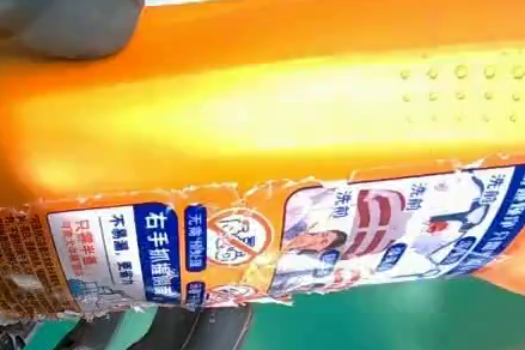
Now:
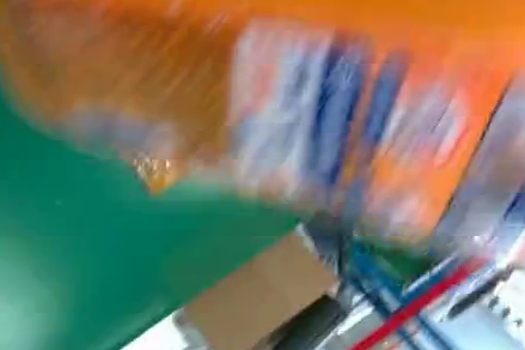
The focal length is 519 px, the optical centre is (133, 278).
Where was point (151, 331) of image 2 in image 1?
out of view
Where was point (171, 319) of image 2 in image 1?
out of view
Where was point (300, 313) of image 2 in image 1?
out of view
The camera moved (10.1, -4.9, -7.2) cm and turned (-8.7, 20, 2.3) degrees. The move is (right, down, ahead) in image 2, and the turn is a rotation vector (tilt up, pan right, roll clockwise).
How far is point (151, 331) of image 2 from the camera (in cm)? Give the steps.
Match in image 1: out of view, so can't triangulate
Depth by eye ≈ 83.2 cm
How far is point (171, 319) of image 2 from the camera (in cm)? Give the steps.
Match in image 1: out of view, so can't triangulate
Depth by eye ≈ 84.5 cm
